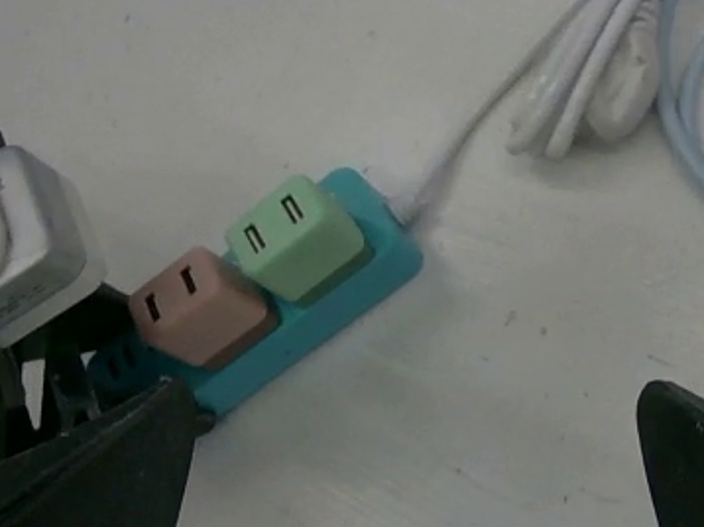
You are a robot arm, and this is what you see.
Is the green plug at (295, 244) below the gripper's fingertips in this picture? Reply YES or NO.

NO

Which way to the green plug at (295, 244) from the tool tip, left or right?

left

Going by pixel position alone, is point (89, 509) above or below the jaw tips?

below

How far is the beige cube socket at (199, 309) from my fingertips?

approximately 0.171 m

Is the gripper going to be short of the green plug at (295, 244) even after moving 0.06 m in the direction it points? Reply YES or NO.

YES

